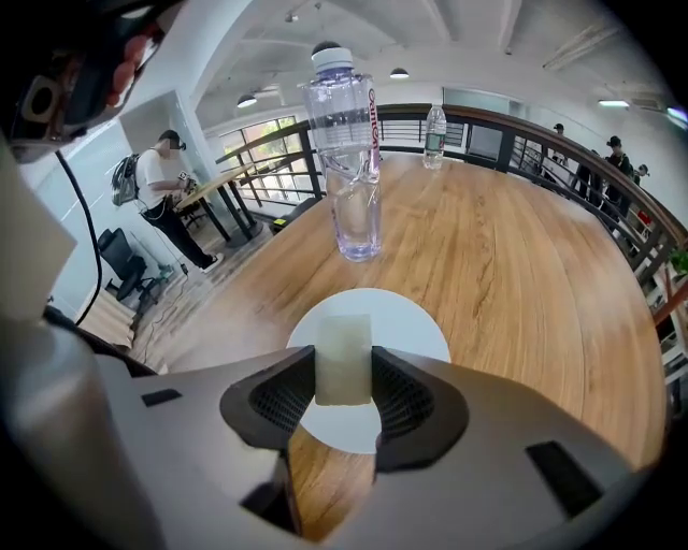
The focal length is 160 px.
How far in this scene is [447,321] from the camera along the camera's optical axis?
15.4 centimetres

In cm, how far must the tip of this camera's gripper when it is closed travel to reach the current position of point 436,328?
10.3

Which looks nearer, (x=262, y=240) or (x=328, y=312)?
(x=328, y=312)

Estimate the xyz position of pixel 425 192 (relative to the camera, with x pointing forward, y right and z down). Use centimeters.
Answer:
(34.4, 18.7, -18.6)

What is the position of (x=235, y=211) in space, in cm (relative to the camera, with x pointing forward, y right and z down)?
(159.9, -126.7, -68.9)

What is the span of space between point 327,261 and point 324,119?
0.175 meters

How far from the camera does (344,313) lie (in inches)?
6.80

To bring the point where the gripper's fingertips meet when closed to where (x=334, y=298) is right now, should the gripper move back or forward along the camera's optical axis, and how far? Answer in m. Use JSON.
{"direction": "forward", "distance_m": 0.078}

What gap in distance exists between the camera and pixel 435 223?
0.261 metres

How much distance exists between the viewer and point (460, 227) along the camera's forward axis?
0.248 metres

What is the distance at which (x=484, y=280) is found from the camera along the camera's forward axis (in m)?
0.175

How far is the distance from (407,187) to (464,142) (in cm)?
500.4

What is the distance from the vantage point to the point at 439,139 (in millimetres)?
376

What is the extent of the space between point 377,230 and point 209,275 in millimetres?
1988

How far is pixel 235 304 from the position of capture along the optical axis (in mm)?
210

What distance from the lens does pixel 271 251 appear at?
0.277 m

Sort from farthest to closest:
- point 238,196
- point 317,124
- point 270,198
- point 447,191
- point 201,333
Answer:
1. point 270,198
2. point 238,196
3. point 447,191
4. point 201,333
5. point 317,124

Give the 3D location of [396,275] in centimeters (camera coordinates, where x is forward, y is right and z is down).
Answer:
(20.5, 6.4, 0.6)

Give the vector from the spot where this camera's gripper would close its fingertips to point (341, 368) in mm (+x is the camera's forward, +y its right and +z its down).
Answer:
(-14, 4, 8)

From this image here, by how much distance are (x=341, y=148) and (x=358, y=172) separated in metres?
0.029

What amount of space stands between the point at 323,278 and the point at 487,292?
0.703 ft

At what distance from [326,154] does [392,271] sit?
0.518 ft

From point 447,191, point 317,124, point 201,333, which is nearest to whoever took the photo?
point 317,124

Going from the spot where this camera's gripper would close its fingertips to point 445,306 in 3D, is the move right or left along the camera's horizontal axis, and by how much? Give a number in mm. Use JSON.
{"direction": "right", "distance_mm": 119}

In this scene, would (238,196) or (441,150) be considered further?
(238,196)

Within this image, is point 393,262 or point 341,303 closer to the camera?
point 341,303

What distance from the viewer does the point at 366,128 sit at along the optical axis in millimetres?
118
